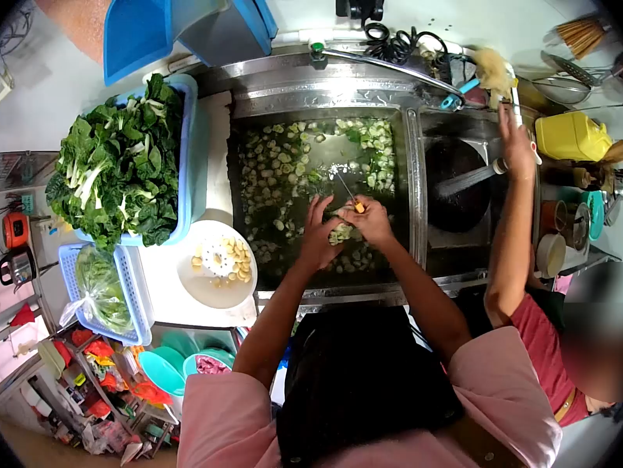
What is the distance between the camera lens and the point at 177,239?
0.421 metres

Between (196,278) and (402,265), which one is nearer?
(402,265)

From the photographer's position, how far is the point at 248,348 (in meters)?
0.370

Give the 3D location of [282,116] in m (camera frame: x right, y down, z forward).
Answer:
(-0.086, -0.349, 0.651)

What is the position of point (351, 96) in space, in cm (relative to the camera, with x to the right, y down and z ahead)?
(9.8, -34.0, 51.6)

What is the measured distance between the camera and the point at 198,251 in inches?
22.50

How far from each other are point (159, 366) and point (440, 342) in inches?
39.60

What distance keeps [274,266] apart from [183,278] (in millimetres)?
285

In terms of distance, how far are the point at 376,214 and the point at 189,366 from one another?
758mm

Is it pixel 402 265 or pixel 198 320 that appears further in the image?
pixel 198 320

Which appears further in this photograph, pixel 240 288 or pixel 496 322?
pixel 240 288

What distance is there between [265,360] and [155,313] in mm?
509

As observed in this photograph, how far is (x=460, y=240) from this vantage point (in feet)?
2.659

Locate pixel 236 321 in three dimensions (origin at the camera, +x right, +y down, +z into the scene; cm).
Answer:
(-20.8, 24.1, 60.9)

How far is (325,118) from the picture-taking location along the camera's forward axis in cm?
63.9

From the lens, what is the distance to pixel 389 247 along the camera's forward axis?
0.460m

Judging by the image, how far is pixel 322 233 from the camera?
1.711 feet

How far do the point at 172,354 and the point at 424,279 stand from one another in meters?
0.865

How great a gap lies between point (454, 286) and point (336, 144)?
1.934 feet

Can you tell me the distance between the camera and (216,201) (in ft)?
1.812

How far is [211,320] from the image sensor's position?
0.612 metres
